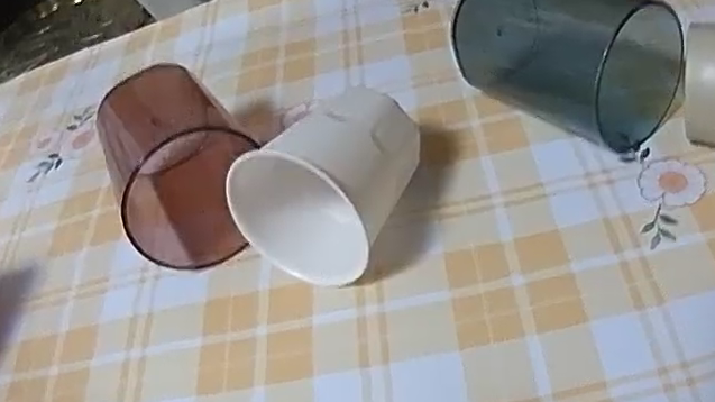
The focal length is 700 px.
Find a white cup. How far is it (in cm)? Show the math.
Location: (301, 224)
Opposite edges: (275, 264), (362, 89)
Span in pixels = √((362 − 275)² + (264 − 89)²) = 195 px
Actual span ≈ 8.3 cm
Distance = focal length × actual span / span in pixels = 700 × 8.3 / 195 = 29.8 cm
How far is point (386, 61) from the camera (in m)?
0.39
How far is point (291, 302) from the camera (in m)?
0.29
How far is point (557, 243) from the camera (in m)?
0.28
